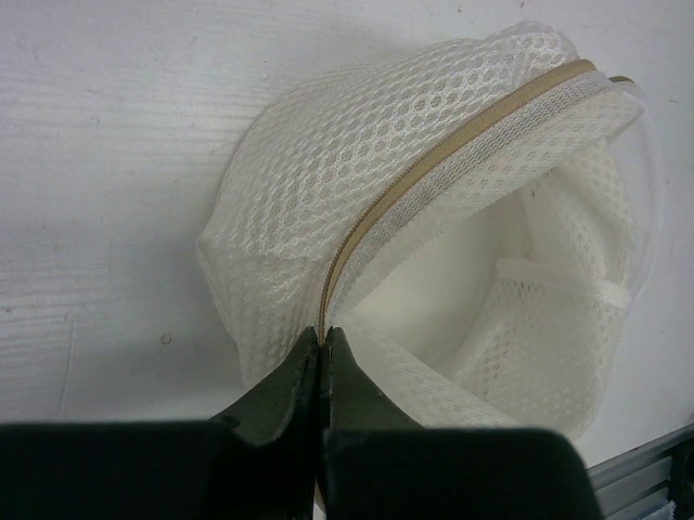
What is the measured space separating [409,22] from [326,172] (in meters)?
0.108

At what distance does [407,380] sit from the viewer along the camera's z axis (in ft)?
0.542

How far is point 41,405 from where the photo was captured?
151 mm

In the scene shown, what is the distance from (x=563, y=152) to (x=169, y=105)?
0.144 metres

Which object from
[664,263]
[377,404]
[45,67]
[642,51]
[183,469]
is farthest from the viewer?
[664,263]

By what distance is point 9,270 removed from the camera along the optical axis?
0.466 feet

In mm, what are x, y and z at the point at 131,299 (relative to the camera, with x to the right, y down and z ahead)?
(-85, 14, 160)

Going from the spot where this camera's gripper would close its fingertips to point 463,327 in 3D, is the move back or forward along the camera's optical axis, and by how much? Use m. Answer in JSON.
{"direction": "forward", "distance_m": 0.082}

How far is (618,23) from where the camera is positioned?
0.866 feet

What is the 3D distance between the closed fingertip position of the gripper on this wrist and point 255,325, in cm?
2.7

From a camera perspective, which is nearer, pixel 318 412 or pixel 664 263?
pixel 318 412

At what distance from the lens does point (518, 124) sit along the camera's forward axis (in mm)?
135

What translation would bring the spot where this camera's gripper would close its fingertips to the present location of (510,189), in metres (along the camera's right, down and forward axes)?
(0.063, -0.051, 0.000)

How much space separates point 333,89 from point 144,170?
0.079 meters

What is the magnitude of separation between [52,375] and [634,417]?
0.391 m

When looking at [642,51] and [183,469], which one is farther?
[642,51]

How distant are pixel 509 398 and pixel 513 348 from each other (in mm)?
24

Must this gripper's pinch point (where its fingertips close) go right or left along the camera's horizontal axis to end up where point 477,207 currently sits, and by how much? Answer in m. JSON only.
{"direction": "right", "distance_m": 0.052}

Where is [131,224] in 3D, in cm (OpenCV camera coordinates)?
(-8.3, -1.4, 15.7)

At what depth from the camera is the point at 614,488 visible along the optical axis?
1.100ft

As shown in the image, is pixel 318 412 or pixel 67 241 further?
pixel 67 241

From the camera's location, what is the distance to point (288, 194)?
0.141m

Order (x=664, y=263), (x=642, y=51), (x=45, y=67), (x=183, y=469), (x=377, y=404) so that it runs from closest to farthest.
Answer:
(x=183, y=469), (x=377, y=404), (x=45, y=67), (x=642, y=51), (x=664, y=263)

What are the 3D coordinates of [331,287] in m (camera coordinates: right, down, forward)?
(-0.008, 0.008, 0.143)

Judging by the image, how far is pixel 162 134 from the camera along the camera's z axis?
0.157m

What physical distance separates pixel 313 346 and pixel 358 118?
0.250 feet

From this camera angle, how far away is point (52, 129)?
14.2cm
